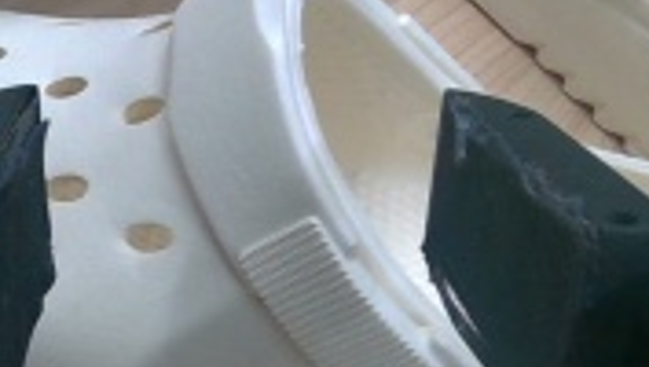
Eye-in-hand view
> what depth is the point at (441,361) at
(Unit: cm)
Estimated at 14.1 cm.
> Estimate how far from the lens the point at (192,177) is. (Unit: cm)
Somewhere near 15.3 cm.
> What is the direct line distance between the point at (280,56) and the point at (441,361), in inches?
Close to 2.4 in.
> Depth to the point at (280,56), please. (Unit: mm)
Somewhere near 146 mm.
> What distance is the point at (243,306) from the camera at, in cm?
The depth is 15.1 cm.
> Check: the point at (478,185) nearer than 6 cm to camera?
No.
